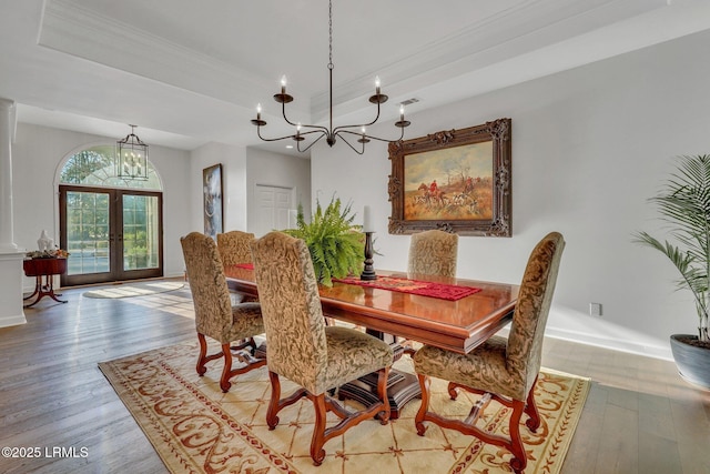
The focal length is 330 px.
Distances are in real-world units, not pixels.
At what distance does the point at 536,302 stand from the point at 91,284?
7766 millimetres

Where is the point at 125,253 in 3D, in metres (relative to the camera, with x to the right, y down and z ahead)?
(-4.75, 0.35, 6.94)

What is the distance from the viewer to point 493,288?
6.96 feet

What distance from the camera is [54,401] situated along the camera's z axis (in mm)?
2135

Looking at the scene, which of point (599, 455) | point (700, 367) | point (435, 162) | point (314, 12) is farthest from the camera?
point (435, 162)

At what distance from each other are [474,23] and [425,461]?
3363mm

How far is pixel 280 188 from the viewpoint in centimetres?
667

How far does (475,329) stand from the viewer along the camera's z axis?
1.33 m

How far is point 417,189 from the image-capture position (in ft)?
13.8

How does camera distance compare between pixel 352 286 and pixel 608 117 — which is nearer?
pixel 352 286

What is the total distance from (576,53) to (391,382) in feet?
10.1

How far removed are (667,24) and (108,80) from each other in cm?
484

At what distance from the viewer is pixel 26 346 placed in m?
3.09

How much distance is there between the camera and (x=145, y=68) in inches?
127

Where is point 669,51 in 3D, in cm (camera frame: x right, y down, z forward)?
(254, -150, 271)

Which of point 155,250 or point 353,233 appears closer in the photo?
point 353,233

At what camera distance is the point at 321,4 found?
272cm

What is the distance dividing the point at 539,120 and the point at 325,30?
224 centimetres

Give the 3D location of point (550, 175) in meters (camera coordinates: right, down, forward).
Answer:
(1.91, -0.60, 3.27)

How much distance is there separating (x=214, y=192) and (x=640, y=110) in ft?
21.4

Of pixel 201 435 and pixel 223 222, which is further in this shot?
pixel 223 222

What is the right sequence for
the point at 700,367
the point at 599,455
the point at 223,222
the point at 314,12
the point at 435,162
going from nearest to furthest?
1. the point at 599,455
2. the point at 700,367
3. the point at 314,12
4. the point at 435,162
5. the point at 223,222

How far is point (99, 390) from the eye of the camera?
2.29 meters
